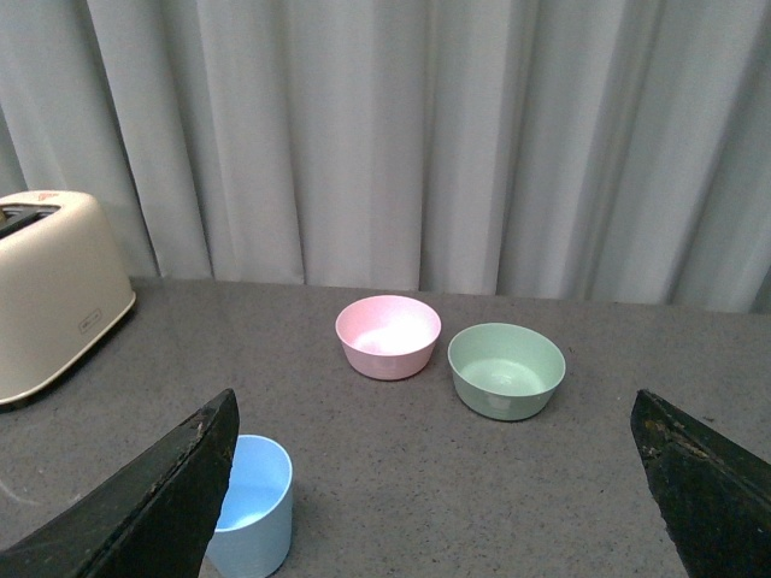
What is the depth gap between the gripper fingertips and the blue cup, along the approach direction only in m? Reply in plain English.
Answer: 0.107 metres forward.
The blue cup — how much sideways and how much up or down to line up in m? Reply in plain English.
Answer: Needs 0.095 metres to the left and 0.219 metres down to point at the blue cup.
